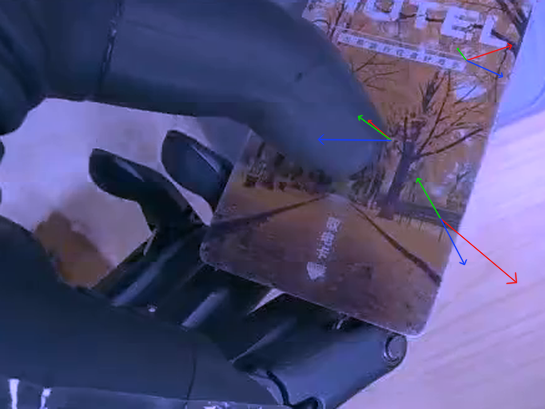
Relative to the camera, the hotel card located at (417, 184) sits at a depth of 12.4 cm.
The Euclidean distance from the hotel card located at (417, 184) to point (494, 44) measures 4.1 cm.
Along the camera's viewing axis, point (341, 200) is 12.8 cm out.
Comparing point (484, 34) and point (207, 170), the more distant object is point (207, 170).
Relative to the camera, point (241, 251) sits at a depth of 13.5 cm.
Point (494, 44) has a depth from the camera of 12.7 cm.
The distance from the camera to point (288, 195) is 13.3 cm.
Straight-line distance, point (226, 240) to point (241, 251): 0.5 cm.
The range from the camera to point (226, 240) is 13.7 cm.
